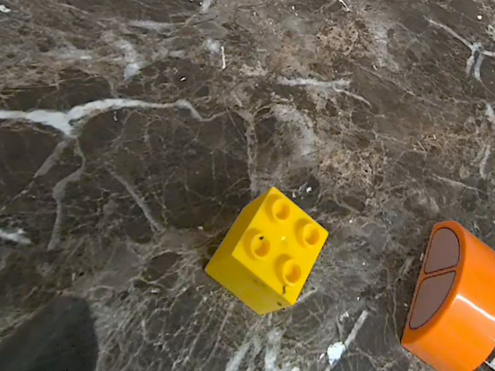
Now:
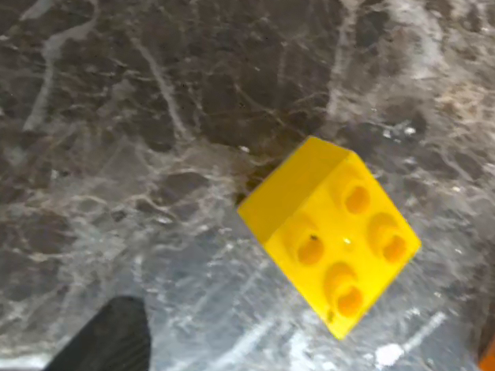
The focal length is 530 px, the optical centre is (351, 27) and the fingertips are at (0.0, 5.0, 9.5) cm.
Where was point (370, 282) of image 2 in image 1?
[304, 260]
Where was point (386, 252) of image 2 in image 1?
[309, 241]
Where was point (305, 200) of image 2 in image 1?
[251, 221]
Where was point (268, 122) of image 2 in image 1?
[212, 206]
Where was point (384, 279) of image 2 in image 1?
[312, 257]
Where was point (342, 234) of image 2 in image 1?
[279, 234]
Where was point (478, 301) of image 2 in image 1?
[388, 296]
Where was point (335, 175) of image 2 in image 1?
[266, 202]
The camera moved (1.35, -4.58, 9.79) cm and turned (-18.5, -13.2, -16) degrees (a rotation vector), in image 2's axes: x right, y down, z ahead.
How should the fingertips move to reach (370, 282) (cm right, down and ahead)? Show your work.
Same point in image 1: (304, 260)
Lens distortion: small
Corrected for the turn = (304, 260) rotated by (18.5, 13.2, 16) degrees = (390, 73)
Parallax in y = 73 - 282 = -209 px
Pixels from centre = 73 - 27 = 46 px
Depth = (focal length * move down - pixels from centre * move ahead) / parallax = (530 * (-4.58) - 46 * 9.79) / (-209) = (-2427.4 - 450.34) / (-209) = -2877.74 / (-209) = 13.8 cm
Right of the camera ~ 0.5 cm
Down from the camera ~ 6.2 cm
Offset = (right, down, depth) - fingertips = (0.5, 6.2, 13.8) - (0.0, 5.0, 9.5) = (0.5, 1.2, 4.3) cm
Is that point where the fingertips would close? no
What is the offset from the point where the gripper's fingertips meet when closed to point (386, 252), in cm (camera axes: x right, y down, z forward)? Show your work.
Same point in image 1: (309, 241)
Lens distortion: small
Corrected for the turn = (309, 241) rotated by (18.5, 13.2, 16) degrees = (399, 59)
Parallax in y = 59 - 252 = -193 px
Pixels from centre = 59 - 27 = 32 px
Depth = (focal length * move down - pixels from centre * move ahead) / parallax = (530 * (-4.58) - 32 * 9.79) / (-193) = (-2427.4 - 313.28) / (-193) = -2740.68 / (-193) = 14.2 cm
Right of the camera ~ 0.9 cm
Down from the camera ~ 5.7 cm
Offset = (right, down, depth) - fingertips = (0.9, 5.7, 14.2) - (0.0, 5.0, 9.5) = (0.9, 0.7, 4.7) cm
Is that point where the fingertips would close? no
